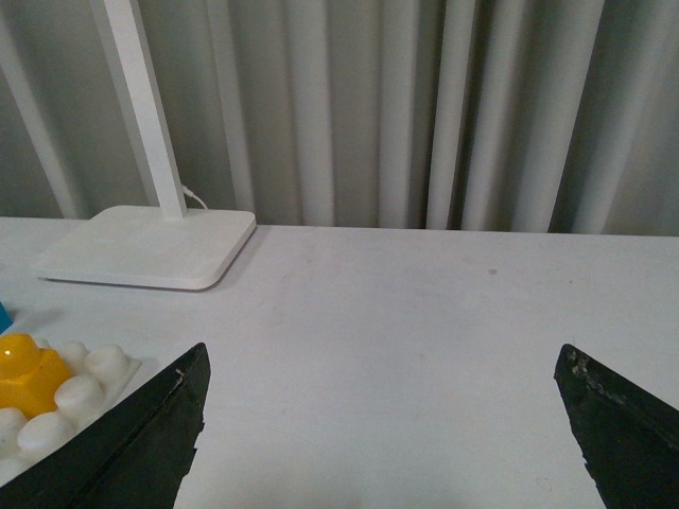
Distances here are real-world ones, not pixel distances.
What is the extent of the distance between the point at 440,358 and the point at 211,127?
1.368 feet

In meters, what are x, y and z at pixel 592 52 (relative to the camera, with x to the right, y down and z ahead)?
(0.281, -0.231, 0.465)

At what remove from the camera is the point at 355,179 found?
57.4 cm

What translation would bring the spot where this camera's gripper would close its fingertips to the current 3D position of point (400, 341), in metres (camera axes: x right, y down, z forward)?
(0.043, 0.047, 0.256)

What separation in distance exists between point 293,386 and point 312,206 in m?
0.307

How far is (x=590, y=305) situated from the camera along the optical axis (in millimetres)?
393

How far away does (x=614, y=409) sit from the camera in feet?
0.264

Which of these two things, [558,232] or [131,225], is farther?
[558,232]

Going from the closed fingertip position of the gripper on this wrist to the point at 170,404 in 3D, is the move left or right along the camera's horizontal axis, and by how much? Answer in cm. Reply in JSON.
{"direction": "left", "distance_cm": 4.0}

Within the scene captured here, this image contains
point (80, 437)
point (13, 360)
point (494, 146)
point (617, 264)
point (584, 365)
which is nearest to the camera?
point (80, 437)

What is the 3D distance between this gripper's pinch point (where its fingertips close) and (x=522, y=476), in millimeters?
213

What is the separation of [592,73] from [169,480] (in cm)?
56.9

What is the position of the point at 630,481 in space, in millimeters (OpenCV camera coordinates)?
(54, 41, 78)

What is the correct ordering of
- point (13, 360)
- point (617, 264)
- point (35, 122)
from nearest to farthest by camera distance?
point (13, 360) → point (617, 264) → point (35, 122)

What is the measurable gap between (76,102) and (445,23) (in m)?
0.469

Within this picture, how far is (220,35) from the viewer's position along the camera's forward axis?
0.476 metres

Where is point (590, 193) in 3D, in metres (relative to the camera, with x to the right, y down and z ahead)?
(0.310, -0.082, 0.519)

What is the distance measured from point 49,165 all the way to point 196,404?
0.627m

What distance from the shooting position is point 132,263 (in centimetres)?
43.6

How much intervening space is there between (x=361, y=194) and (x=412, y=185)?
7.2 cm

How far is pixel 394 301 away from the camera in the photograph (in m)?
0.405

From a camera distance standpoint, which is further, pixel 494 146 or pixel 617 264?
pixel 494 146

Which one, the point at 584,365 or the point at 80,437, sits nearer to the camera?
the point at 80,437

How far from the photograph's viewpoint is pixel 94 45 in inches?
19.99

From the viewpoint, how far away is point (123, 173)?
593mm

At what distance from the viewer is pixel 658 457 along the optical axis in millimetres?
72

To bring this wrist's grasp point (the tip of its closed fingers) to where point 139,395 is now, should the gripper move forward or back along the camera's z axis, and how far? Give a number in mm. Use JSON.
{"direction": "back", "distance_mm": 21}
